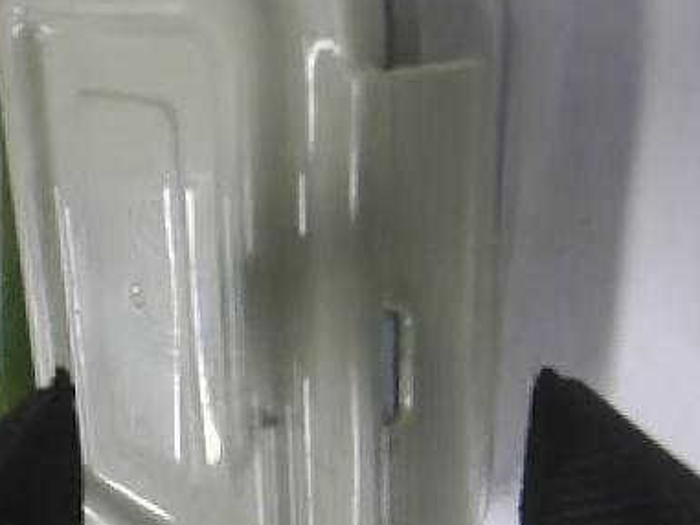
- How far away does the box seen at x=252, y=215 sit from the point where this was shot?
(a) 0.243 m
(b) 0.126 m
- (b) 0.126 m
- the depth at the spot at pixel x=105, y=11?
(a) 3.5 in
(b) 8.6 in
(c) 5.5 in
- (c) 5.5 in
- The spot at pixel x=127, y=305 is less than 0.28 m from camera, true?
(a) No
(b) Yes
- (b) Yes
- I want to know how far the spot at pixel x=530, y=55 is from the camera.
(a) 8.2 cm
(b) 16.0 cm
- (b) 16.0 cm
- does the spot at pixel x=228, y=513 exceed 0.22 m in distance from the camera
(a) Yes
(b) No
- (b) No
